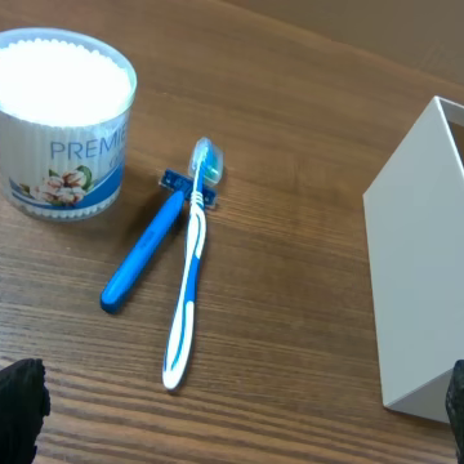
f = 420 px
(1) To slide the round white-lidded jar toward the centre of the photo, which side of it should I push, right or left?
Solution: left
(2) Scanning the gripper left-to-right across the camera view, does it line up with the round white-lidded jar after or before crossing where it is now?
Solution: before
